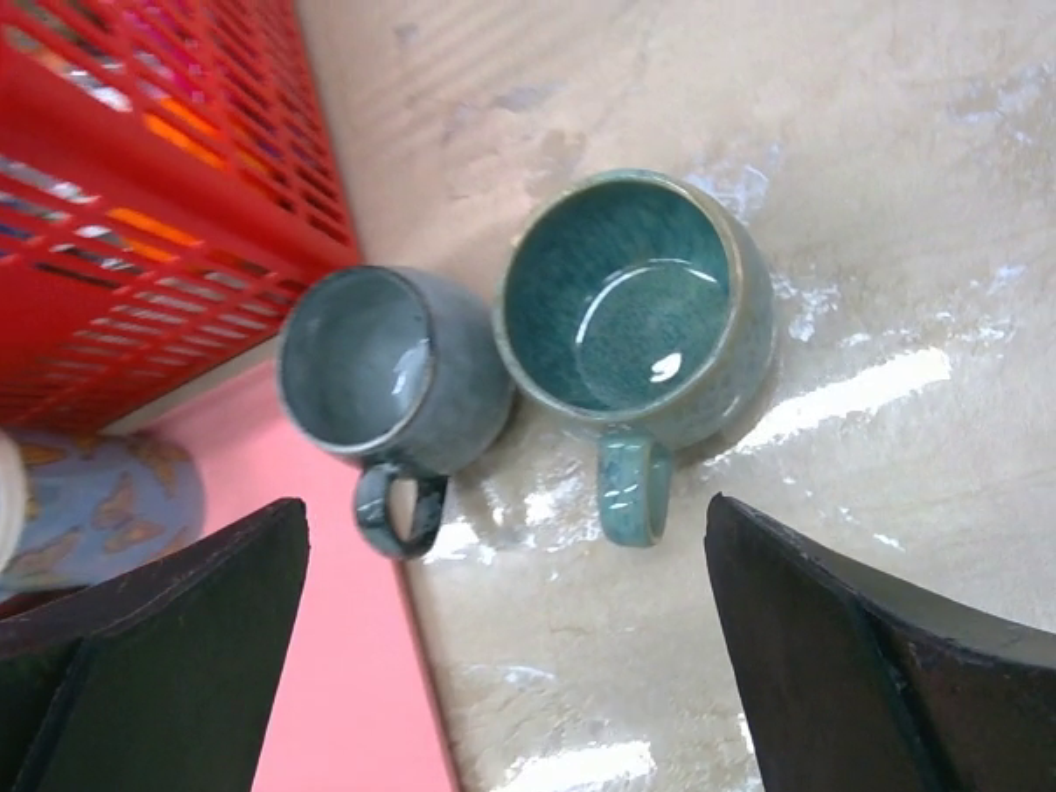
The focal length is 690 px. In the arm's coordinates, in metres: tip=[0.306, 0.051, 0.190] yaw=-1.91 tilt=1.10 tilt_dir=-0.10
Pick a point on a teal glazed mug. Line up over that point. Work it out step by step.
Teal glazed mug: at (633, 310)
Spot straight below the gripper: (636, 526)
Error right in the picture ≈ -0.012 m
Error up in the picture ≈ 0.099 m
Picture right, in the arm's axes = (cos(yaw), sin(yaw)) = (cos(-1.91), sin(-1.91)) = (-0.333, -0.943)
Picture up, in the arm's axes = (-sin(yaw), cos(yaw)) = (0.943, -0.333)
Move = error right · picture right + error up · picture up = -0.012 · (-0.333, -0.943) + 0.099 · (0.943, -0.333) = (0.097, -0.022) m
Goal = tip + move = (0.306, 0.051) + (0.097, -0.022) = (0.403, 0.029) m
Distance to move = √(0.097² + (-0.022)²) = 0.099 m
Lined up before the move (within 0.02 m)? 0.099 ≥ 0.02, so no
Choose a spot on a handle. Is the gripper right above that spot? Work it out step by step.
Handle: at (633, 464)
Spot straight below the gripper: (636, 526)
Error right in the picture ≈ 0.001 m
Error up in the picture ≈ 0.022 m
Picture right, in the arm's axes = (cos(yaw), sin(yaw)) = (cos(-1.91), sin(-1.91)) = (-0.333, -0.943)
Picture up, in the arm's axes = (-sin(yaw), cos(yaw)) = (0.943, -0.333)
Move = error right · picture right + error up · picture up = 0.001 · (-0.333, -0.943) + 0.022 · (0.943, -0.333) = (0.020, -0.008) m
Goal = tip + move = (0.306, 0.051) + (0.020, -0.008) = (0.326, 0.043) m
Distance to move = √(0.020² + (-0.008)²) = 0.022 m
Lined up (within 0.02 m)? 0.022 ≥ 0.02, so no
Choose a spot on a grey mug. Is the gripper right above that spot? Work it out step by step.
Grey mug: at (394, 376)
Spot straight below the gripper: (636, 526)
Error right in the picture ≈ -0.137 m
Error up in the picture ≈ 0.078 m
Picture right, in the arm's axes = (cos(yaw), sin(yaw)) = (cos(-1.91), sin(-1.91)) = (-0.333, -0.943)
Picture up, in the arm's axes = (-sin(yaw), cos(yaw)) = (0.943, -0.333)
Move = error right · picture right + error up · picture up = -0.137 · (-0.333, -0.943) + 0.078 · (0.943, -0.333) = (0.119, 0.103) m
Goal = tip + move = (0.306, 0.051) + (0.119, 0.103) = (0.425, 0.154) m
Distance to move = √(0.119² + 0.103²) = 0.157 m
Lined up (within 0.02 m)? 0.157 ≥ 0.02, so no
